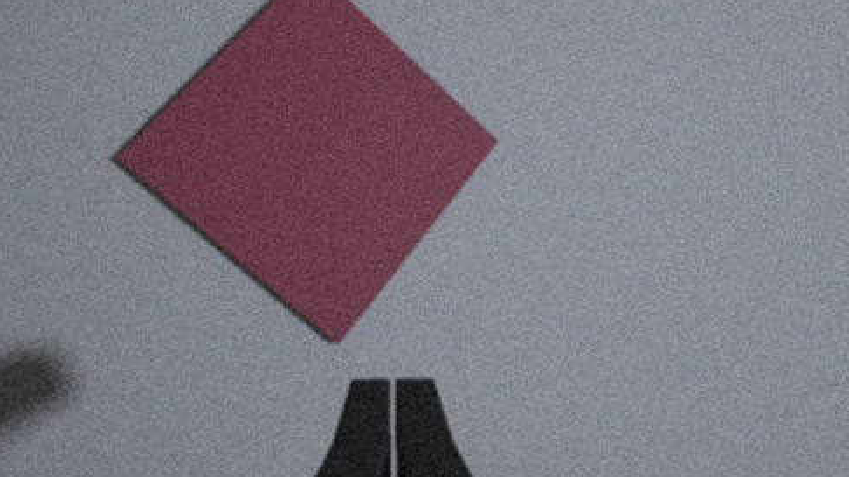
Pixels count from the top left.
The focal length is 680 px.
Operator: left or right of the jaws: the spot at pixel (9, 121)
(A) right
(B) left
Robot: B
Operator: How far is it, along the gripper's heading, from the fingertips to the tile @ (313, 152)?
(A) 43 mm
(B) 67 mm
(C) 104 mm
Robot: C
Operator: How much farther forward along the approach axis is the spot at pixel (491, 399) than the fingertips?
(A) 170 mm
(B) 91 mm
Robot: B
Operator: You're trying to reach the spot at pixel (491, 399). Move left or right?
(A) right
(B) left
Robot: A
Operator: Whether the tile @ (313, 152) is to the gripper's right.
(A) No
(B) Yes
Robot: A
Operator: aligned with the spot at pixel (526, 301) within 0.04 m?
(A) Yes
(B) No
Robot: B
